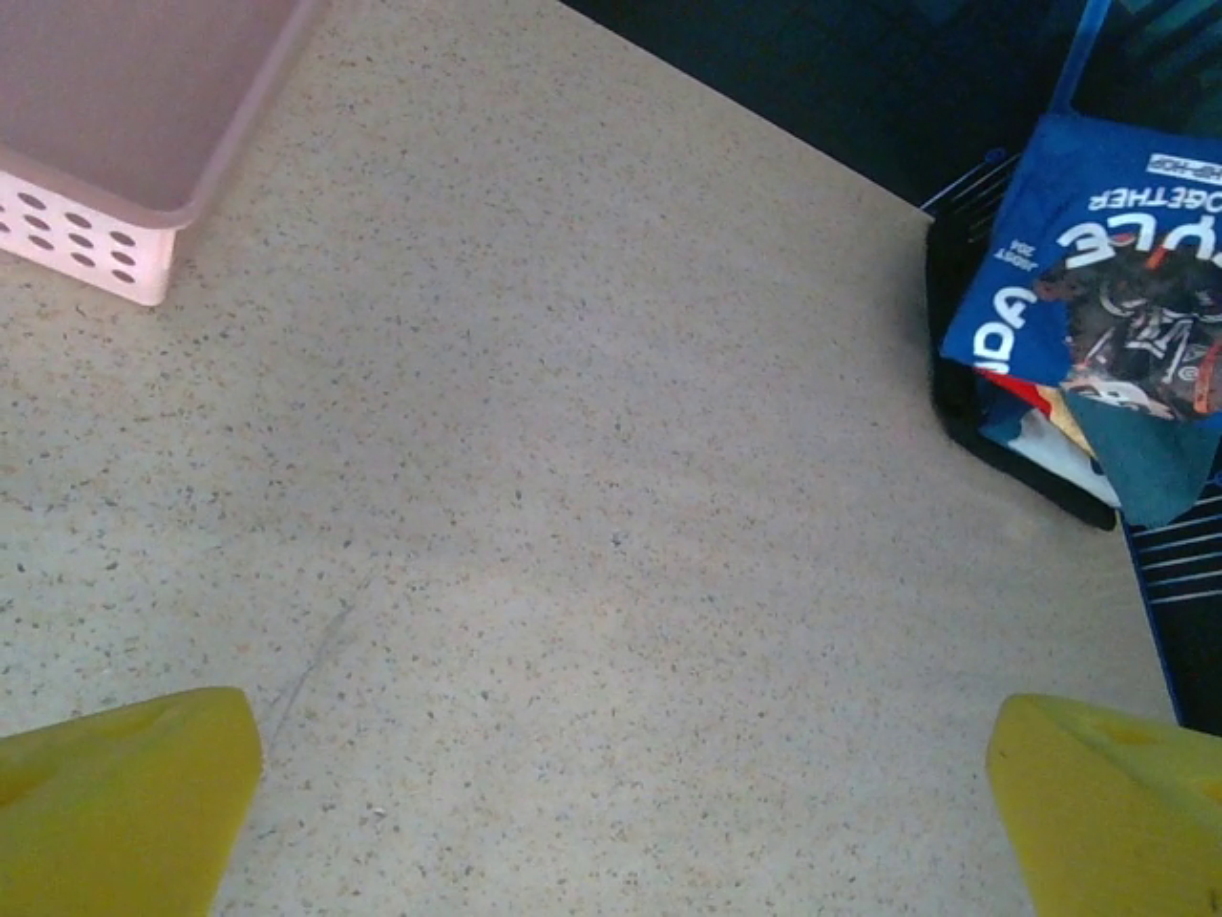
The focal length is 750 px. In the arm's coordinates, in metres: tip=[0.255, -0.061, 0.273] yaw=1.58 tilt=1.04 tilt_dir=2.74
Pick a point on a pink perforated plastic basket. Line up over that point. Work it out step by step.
Pink perforated plastic basket: at (86, 230)
Going straight down, the gripper lands at: (254, 776)
Offset right in the picture ≈ -0.105 m
Offset up in the picture ≈ 0.185 m
Picture right, in the arm's axes = (cos(yaw), sin(yaw)) = (cos(1.58), sin(1.58)) = (-0.009, 1.000)
Picture up, in the arm's axes = (-sin(yaw), cos(yaw)) = (-1.000, -0.009)
Move = offset right × picture right + offset up × picture up = -0.105 × (-0.009, 1.000) + 0.185 × (-1.000, -0.009) = (-0.184, -0.107) m
Goal = tip + move = (0.255, -0.061) + (-0.184, -0.107) = (0.071, -0.168) m
Length of the move = √((-0.184)² + (-0.107)²) = 0.213 m
Lined up before moving (within 0.02 m)? 0.213 ≥ 0.02, so no
